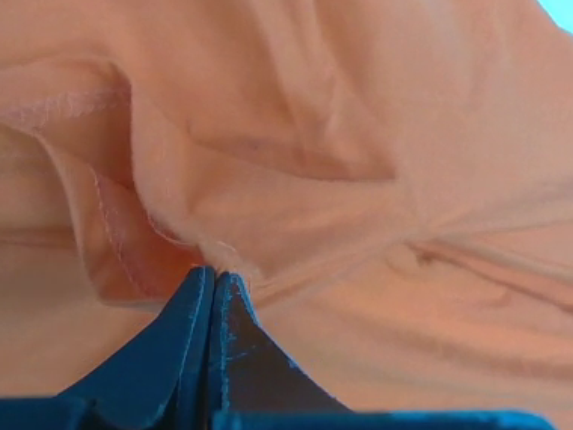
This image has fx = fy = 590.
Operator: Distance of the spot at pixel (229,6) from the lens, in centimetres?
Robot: About 17.7 cm
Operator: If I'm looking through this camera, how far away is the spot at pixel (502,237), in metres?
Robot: About 0.259 m
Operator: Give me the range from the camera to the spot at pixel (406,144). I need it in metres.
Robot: About 0.216 m
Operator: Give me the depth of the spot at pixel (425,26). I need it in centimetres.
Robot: About 20.7 cm
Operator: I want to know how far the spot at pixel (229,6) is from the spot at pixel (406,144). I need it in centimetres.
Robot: About 8.2 cm
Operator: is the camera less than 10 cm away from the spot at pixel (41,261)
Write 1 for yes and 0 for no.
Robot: 0
